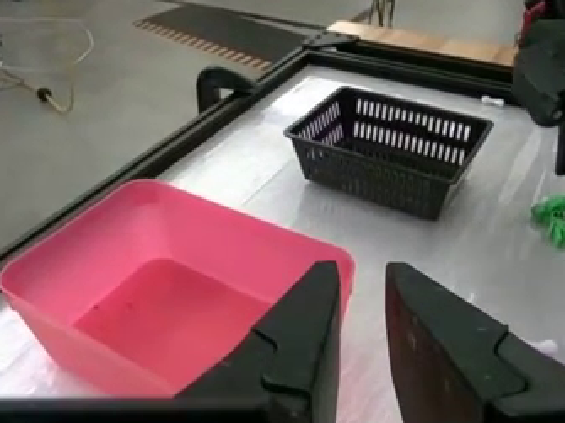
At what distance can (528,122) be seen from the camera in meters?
0.569

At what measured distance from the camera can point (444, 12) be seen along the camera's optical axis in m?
3.228

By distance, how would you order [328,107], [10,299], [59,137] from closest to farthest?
[10,299] < [328,107] < [59,137]

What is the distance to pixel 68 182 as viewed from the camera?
6.741 ft

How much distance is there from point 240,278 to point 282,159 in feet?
0.574

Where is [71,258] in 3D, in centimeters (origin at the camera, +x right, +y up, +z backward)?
(-13.9, -3.1, -37.2)

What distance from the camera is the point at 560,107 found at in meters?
0.317

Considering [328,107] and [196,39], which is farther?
[196,39]

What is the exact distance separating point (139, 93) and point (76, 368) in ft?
8.017

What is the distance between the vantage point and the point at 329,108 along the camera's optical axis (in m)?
0.522

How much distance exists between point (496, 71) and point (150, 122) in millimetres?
1937

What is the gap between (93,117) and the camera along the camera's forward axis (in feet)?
8.067

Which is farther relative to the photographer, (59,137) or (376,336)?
(59,137)

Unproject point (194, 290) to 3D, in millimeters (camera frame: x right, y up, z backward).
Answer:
(-62, -57, -401)

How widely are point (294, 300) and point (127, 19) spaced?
12.232 ft

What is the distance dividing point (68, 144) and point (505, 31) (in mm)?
2353

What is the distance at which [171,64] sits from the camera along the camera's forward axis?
2883 mm

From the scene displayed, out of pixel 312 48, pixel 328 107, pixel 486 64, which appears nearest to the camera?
pixel 328 107

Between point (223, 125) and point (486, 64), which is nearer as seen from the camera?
point (223, 125)

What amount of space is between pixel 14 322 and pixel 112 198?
10.8 centimetres

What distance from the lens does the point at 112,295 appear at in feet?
1.319

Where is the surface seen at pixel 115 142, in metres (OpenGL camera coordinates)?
(-0.681, 0.285, -2.273)

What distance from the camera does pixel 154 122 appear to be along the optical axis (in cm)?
238.8
